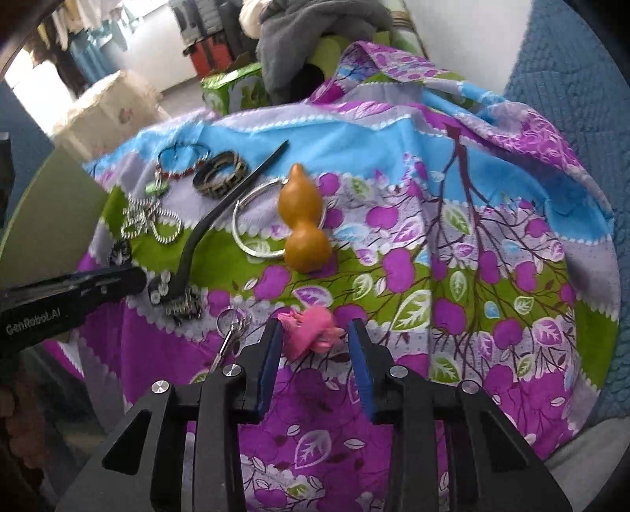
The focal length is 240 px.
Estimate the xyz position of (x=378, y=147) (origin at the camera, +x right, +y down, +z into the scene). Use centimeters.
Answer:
(5.4, -9.6, 17.9)

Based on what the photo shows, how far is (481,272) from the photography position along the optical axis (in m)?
0.13

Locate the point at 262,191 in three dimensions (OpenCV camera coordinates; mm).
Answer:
(-39, -54, 175)

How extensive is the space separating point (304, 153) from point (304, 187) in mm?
62

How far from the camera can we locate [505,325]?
115 millimetres

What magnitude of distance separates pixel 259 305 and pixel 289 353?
0.115ft

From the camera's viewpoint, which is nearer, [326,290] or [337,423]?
[337,423]

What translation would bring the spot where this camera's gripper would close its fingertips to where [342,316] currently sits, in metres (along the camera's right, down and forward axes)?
(0.015, -0.007, 0.002)

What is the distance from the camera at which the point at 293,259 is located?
0.443 ft

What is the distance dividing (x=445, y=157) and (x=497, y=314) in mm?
136

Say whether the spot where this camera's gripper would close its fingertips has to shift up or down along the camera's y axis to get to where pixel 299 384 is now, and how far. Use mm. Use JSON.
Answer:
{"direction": "down", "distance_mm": 28}

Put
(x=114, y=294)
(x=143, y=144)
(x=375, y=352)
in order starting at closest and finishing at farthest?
(x=375, y=352), (x=114, y=294), (x=143, y=144)

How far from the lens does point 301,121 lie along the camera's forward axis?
20.5 centimetres

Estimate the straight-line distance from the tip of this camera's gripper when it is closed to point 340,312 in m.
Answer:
0.02

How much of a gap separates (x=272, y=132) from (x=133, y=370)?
0.23 meters

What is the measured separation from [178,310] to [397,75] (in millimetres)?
436

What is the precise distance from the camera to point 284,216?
0.15 metres

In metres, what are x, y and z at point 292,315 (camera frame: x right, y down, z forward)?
(-0.011, 0.028, 0.124)

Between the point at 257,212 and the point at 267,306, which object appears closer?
the point at 267,306

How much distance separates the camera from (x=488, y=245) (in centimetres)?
14.0

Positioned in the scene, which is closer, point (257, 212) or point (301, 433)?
point (301, 433)

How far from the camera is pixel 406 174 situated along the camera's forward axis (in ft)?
0.52

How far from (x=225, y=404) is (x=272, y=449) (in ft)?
0.23

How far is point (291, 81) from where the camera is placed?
1.445 ft

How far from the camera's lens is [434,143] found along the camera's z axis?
0.18m

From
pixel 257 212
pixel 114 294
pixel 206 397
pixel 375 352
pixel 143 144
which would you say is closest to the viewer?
pixel 206 397

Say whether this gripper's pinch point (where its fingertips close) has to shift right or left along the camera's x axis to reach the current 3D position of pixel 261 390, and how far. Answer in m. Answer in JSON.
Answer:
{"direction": "left", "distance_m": 0.018}
